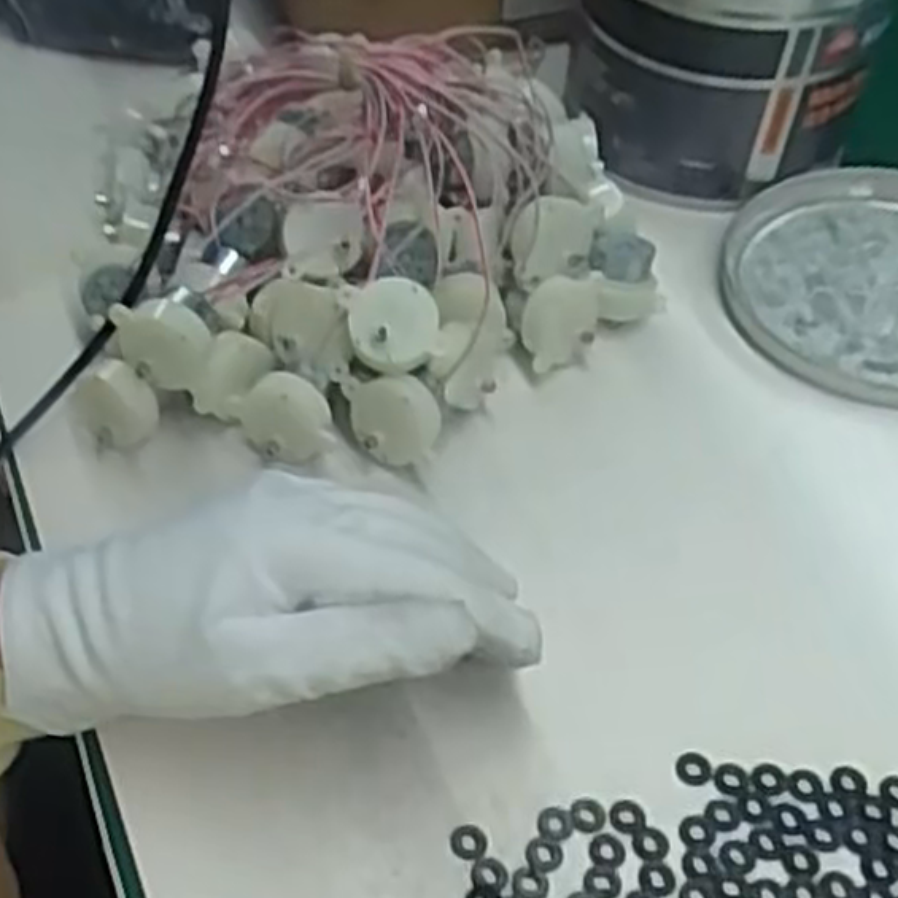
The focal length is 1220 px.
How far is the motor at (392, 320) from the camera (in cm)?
44.2
